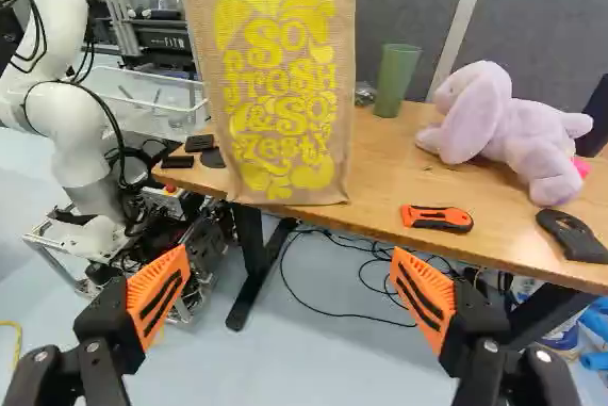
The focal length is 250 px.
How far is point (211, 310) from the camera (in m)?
1.035
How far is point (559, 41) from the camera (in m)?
0.694
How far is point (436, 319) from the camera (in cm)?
12.6
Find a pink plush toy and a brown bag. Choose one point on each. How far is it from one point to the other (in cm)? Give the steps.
Pink plush toy: pixel (526, 134), depth ≈ 45.1 cm
Brown bag: pixel (270, 1), depth ≈ 29.8 cm
Offset in the image plane ≈ 46.7 cm
Depth offset = 45.1 - 29.8 = 15.3 cm
Total distance = √(offset in the image plane² + depth offset²) = √(46.7² + 15.3²) = 49.1 cm
